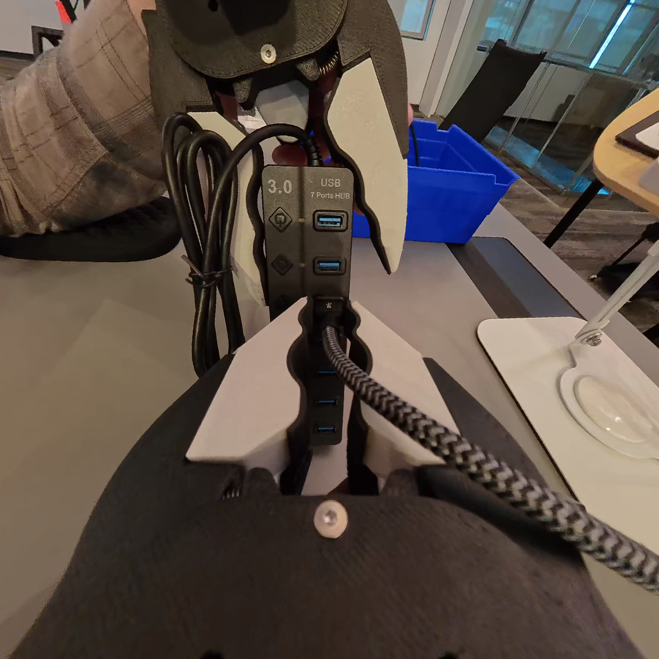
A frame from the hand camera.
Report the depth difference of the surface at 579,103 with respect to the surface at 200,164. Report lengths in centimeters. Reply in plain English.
The camera's distance to the surface at 579,103 is greater than its distance to the surface at 200,164 by 355.0 centimeters.
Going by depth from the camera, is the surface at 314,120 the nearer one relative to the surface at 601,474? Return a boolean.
true
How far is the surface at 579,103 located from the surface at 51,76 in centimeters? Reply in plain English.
Measured point to point, the surface at 579,103 and the surface at 51,76 are 570.6 centimeters apart.
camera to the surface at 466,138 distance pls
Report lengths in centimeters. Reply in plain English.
From where the picture was taken, the surface at 466,138 is about 43.1 centimeters away.
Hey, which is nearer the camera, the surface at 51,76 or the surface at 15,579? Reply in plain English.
Of the surface at 15,579 and the surface at 51,76, the one nearer the lens is the surface at 15,579.
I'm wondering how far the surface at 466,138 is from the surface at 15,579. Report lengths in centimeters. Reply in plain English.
A string stretched from the surface at 15,579 to the surface at 466,138 would measure 63.9 centimeters.
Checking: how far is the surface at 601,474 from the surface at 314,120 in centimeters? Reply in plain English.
Measured point to point, the surface at 601,474 and the surface at 314,120 are 32.4 centimeters apart.
